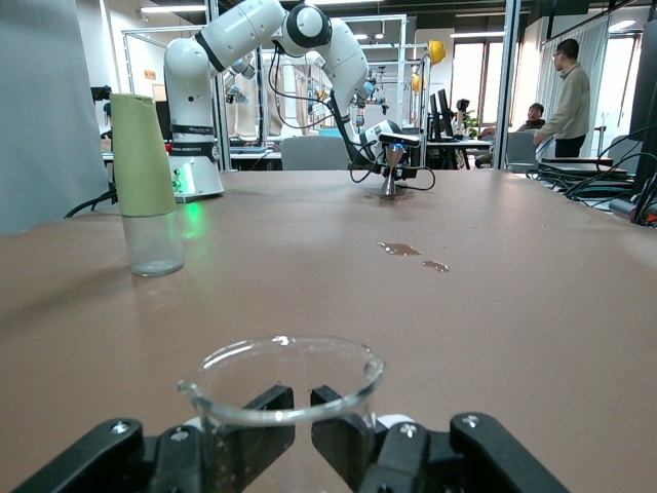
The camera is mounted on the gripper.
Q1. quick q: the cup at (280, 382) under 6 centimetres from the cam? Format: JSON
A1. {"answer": false}

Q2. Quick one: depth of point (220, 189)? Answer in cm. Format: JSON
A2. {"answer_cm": 113.9}

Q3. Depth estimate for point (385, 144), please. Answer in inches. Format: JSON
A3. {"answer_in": 43.1}

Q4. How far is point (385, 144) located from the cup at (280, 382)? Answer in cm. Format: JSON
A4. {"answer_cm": 102.3}

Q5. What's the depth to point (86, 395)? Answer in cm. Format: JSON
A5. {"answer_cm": 30.3}

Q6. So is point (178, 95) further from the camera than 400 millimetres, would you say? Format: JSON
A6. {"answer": true}

